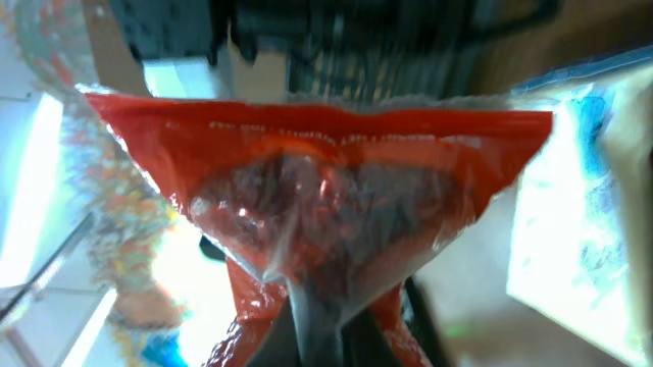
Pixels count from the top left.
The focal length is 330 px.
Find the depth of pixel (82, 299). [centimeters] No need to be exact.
That's 240 cm.
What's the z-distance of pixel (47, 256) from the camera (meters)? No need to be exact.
2.24 m from the camera.
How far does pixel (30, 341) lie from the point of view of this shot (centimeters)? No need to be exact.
That's 230 cm.
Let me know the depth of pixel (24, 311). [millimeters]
Depth: 2260 mm.
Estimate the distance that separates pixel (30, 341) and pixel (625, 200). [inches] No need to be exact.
I get 128 in.
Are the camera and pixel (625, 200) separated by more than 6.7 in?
Yes.
